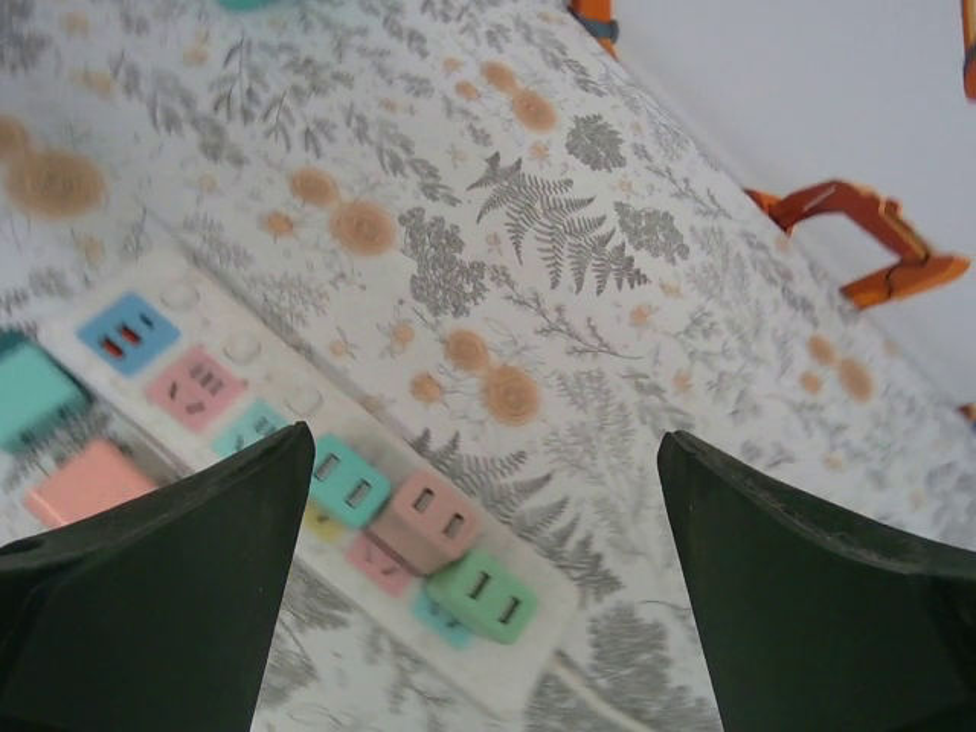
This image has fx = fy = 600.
Cropping in from just one edge, from which edge, top or bottom, would the white power strip survive longer than the teal cube-shaped plastic plug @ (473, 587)?
=> bottom
Shifting the white power strip which way, right or left in the camera view, would widen the horizontal gap between it and the teal cube-shaped plastic plug?
=> left
If the next step is backing off from the white power strip, which way, left or right in the camera image, should the gripper head?
=> right
